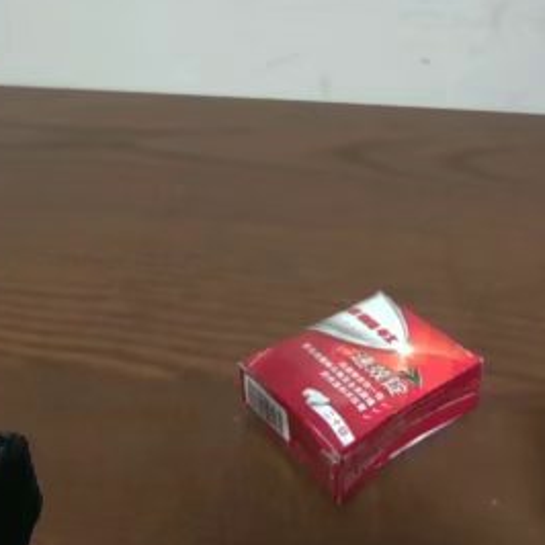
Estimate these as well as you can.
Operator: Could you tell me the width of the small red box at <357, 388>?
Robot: 8.5cm
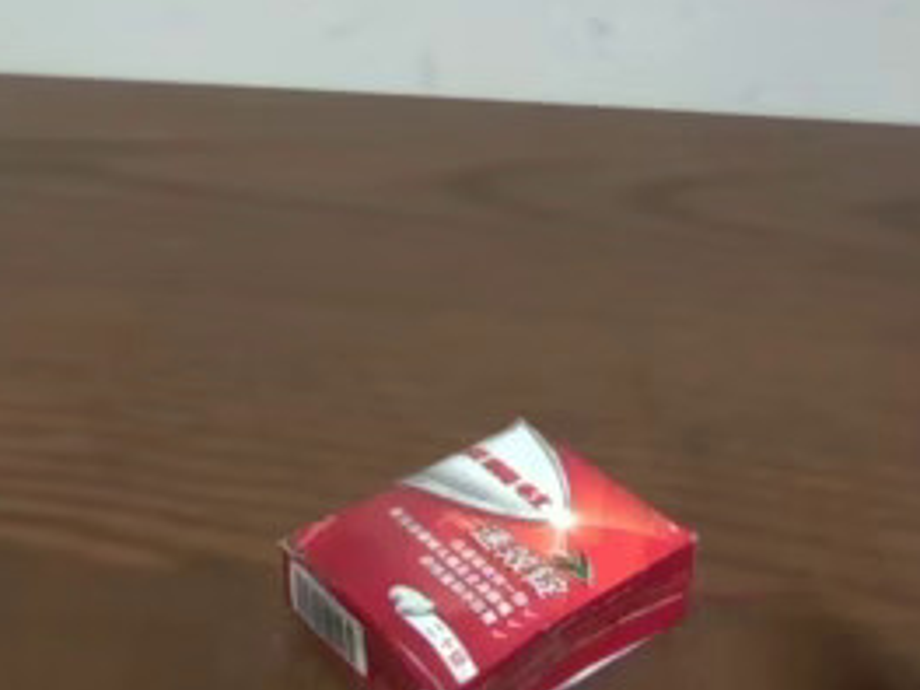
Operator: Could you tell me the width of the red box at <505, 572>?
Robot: 8.5cm
